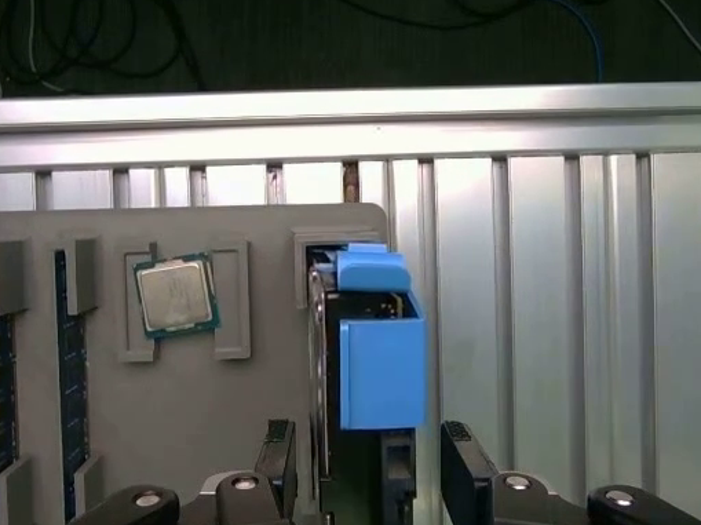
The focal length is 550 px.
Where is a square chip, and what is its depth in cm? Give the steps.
Position in the image: (176, 287)
Edges: (140, 302), (214, 289)
Size in the image = √((214 − 140)² + (302 − 289)²) = 75 px
Physical size ≈ 3.6 cm
Depth = focal length × physical size ÷ size in the image = 550 × 3.6 ÷ 75 = 26.4 cm
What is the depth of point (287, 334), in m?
0.279
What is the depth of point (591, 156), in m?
0.294
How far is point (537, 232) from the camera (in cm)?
29.4
